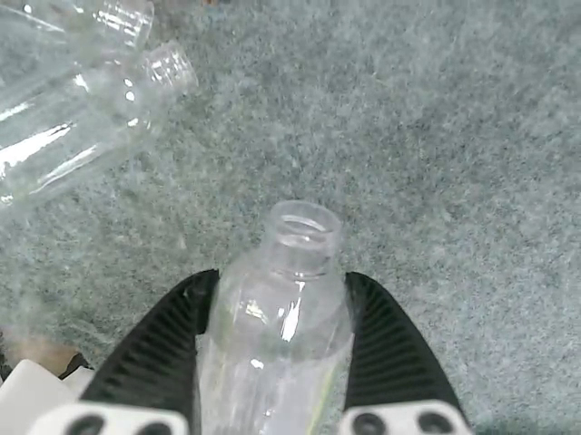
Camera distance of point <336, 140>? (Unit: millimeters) Approximately 193 millimeters.
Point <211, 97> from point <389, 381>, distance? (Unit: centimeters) 14.1 centimeters
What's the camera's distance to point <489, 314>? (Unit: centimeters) That's 23.3 centimeters.
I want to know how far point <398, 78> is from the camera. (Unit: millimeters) Looks like 186 millimeters.
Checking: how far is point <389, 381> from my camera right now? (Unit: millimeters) Roughly 89 millimeters from the viewpoint.
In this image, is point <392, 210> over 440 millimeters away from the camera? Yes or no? No
